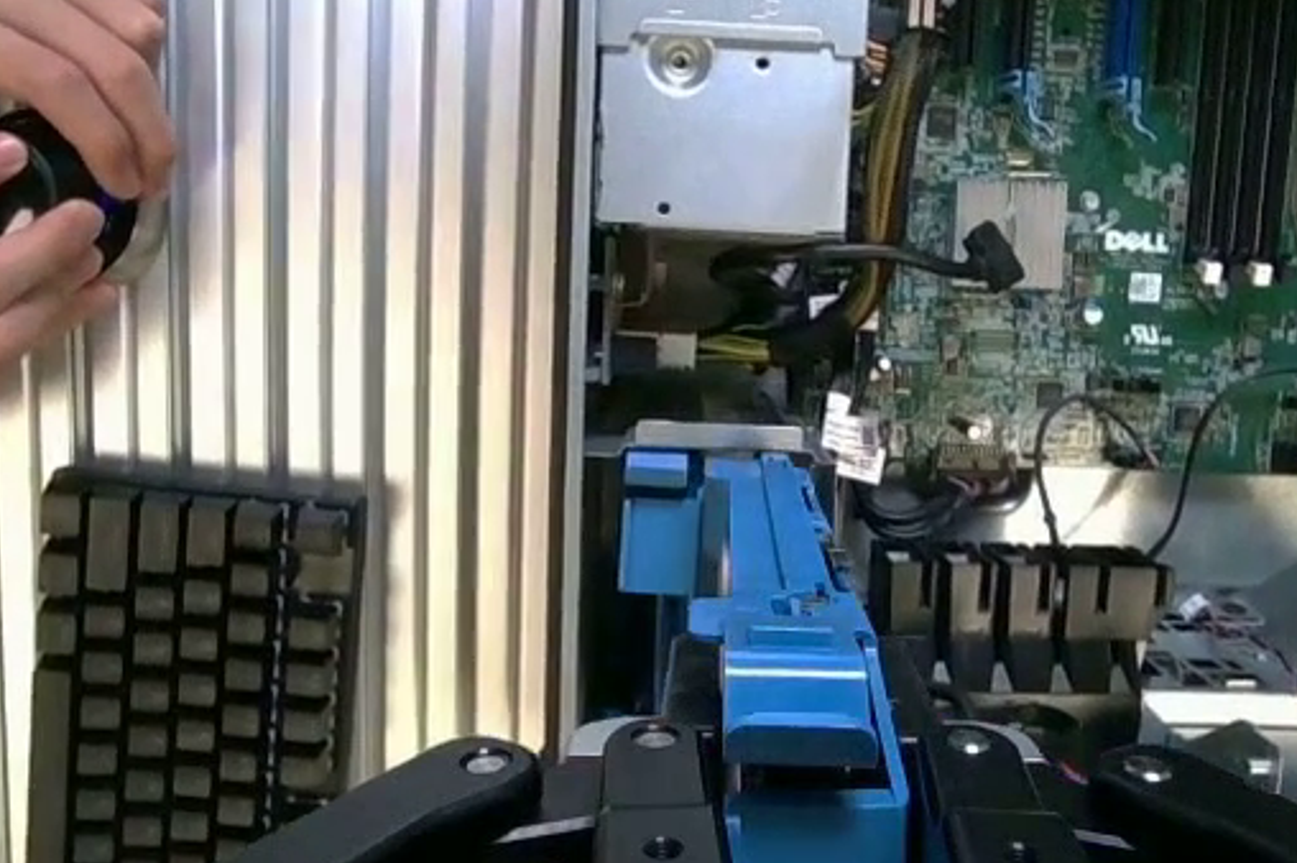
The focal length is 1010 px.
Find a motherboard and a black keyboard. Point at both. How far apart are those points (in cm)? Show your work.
Motherboard: pixel (1231, 3), depth ≈ 39.3 cm
Black keyboard: pixel (197, 608), depth ≈ 39.6 cm
Difference in the image plane ≈ 47.4 cm
Depth difference = 39.6 − 39.3 = 0.3 cm
Distance = √(difference in the image plane² + depth difference²) = √(47.4² + 0.3²) = 47.4 cm
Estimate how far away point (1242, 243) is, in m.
0.403
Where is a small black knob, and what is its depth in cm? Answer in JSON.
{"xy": [57, 174], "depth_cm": 35.7}
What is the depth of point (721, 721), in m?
0.116
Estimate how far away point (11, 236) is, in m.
0.338
